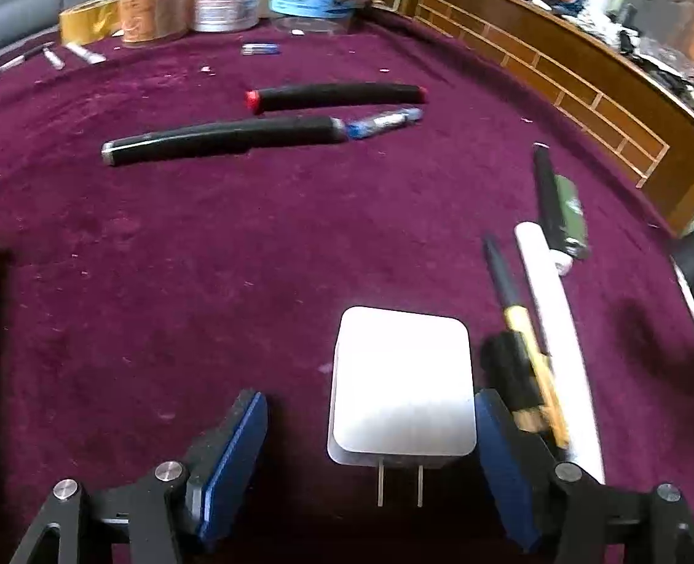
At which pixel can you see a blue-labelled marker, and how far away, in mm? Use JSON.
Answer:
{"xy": [383, 121], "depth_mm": 235}

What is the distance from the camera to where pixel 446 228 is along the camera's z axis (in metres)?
0.19

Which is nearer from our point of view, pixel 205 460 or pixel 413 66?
pixel 205 460

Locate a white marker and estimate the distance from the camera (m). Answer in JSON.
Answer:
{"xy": [556, 328], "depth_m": 0.148}

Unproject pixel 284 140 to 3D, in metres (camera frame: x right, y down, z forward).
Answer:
(-0.037, -0.083, 0.209)

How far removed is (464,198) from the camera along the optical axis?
0.694 ft

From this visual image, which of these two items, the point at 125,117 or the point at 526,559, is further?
the point at 125,117

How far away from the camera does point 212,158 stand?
0.20m

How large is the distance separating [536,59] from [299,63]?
30.83 inches

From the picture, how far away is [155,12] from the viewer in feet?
0.91

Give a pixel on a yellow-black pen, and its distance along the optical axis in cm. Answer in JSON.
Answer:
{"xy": [521, 340], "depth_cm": 13.9}

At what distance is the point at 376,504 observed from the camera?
10.7 cm

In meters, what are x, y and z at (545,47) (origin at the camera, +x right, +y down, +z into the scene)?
(0.485, -0.596, 0.711)

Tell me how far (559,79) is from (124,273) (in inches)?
38.64

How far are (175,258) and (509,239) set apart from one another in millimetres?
172

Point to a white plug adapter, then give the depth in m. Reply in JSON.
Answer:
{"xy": [401, 383], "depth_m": 0.112}

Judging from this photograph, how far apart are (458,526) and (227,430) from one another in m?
0.08

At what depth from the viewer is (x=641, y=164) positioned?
25.16 inches

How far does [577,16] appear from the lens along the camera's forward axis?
2.002ft

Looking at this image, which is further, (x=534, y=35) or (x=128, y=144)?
(x=534, y=35)

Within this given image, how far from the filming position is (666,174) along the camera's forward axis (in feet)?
1.94
